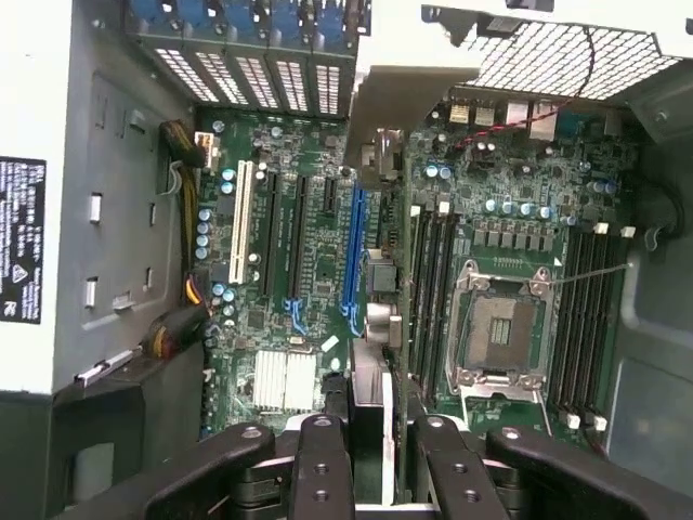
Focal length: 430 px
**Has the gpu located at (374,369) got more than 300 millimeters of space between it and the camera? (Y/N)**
N.

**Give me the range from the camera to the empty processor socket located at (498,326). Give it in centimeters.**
I'd say 32.0 centimeters.

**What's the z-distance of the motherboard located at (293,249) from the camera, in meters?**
I'd estimate 0.304 meters.

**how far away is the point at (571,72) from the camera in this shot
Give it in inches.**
Maybe 9.4 inches.

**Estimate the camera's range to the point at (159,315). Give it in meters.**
Its depth is about 0.273 meters.

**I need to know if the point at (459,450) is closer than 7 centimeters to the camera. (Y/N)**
N.

